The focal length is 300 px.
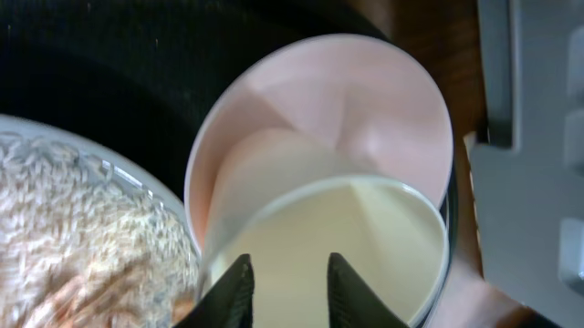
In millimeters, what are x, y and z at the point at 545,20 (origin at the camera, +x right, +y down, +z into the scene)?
(116, -66, 134)

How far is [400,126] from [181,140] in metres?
0.11

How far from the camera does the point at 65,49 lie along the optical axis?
0.385 feet

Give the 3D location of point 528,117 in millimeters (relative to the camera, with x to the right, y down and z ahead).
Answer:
(132, -26, 163)

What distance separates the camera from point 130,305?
0.15 m

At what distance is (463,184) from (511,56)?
0.333 ft

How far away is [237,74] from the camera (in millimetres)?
142

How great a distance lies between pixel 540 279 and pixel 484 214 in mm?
57

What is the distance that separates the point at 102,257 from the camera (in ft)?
0.45

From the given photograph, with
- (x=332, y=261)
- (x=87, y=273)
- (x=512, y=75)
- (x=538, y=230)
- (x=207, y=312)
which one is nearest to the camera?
(x=207, y=312)

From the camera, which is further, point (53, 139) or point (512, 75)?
point (512, 75)

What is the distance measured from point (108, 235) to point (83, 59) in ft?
0.26

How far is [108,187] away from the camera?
0.443 ft

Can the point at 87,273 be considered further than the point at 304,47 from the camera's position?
Yes

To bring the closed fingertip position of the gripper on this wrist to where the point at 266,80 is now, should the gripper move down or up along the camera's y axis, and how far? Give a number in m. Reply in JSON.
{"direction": "up", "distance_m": 0.063}

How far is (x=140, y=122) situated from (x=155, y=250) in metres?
0.07

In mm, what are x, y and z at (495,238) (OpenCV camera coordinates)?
(163, 59, 235)

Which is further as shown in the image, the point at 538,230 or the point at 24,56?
the point at 538,230

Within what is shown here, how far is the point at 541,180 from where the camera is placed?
0.575ft

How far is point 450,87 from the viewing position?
7.48 inches

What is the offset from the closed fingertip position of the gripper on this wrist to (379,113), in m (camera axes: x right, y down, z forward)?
(0.043, -0.058, 0.047)

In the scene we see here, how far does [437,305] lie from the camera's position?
0.885 feet

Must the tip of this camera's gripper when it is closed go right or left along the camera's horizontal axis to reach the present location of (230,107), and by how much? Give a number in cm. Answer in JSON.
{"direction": "left", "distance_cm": 2.1}

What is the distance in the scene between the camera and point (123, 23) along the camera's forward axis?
0.396 ft

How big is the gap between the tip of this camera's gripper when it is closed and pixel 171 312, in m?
0.11

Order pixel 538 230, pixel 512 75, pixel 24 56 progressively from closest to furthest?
pixel 24 56
pixel 512 75
pixel 538 230

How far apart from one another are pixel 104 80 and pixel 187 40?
0.04 meters
